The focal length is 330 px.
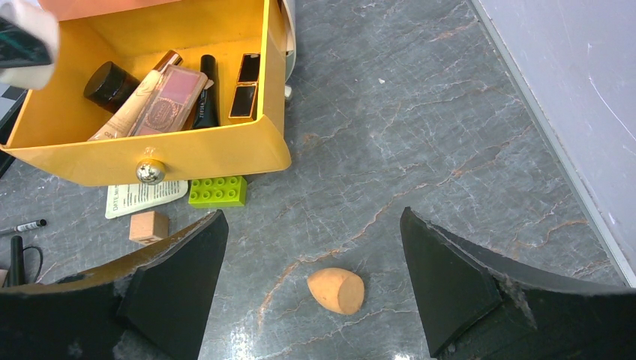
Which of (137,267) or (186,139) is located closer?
(137,267)

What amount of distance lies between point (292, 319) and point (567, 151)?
0.349 m

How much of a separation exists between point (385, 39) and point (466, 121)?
16.8 centimetres

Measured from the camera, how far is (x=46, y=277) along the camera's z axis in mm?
394

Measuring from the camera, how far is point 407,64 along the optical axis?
0.430 metres

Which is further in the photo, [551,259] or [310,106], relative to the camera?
[310,106]

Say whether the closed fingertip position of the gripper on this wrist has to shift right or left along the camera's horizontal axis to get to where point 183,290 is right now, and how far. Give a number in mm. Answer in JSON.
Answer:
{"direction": "left", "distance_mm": 40}

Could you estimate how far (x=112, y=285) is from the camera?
0.222 feet

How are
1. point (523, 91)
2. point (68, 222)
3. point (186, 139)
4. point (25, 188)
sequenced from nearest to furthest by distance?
point (186, 139) < point (523, 91) < point (68, 222) < point (25, 188)

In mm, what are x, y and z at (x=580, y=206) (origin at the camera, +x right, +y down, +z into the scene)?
(265, 26, 322)

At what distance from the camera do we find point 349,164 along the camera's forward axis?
385 mm

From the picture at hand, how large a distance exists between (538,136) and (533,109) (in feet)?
0.128

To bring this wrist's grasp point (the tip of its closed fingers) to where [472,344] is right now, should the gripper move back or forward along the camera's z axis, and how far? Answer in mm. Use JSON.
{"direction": "back", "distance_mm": 68}

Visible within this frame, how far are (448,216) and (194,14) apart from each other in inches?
12.97

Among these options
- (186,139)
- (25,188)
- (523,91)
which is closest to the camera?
(186,139)

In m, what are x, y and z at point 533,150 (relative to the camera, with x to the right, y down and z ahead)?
(0.238, -0.034, 0.353)

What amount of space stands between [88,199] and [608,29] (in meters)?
0.618

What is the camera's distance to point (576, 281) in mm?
74

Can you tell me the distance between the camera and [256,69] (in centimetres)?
31.0

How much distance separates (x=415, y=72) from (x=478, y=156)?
0.141 meters

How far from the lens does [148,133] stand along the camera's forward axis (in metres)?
0.307

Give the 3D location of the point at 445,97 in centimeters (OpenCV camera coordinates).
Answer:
(15.9, -10.4, 40.0)

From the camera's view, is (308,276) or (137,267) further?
(308,276)

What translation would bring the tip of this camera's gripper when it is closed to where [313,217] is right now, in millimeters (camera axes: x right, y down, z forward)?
(-1, 24, 216)

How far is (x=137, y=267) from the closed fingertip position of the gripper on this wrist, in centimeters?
8.1

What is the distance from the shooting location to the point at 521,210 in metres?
0.329

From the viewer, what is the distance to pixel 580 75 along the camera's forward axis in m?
0.347
